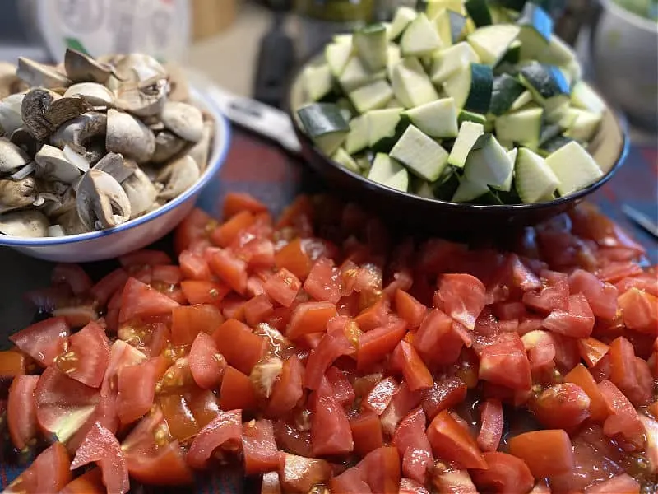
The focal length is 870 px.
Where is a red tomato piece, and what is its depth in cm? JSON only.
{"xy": [414, 445], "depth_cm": 39.9}
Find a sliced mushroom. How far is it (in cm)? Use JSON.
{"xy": [101, 201], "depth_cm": 41.4}
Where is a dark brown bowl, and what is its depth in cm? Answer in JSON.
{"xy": [446, 210], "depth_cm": 45.0}
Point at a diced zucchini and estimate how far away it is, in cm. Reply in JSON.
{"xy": [573, 168], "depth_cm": 46.2}
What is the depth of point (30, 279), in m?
0.471
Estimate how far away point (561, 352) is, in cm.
43.2
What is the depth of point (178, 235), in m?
0.486
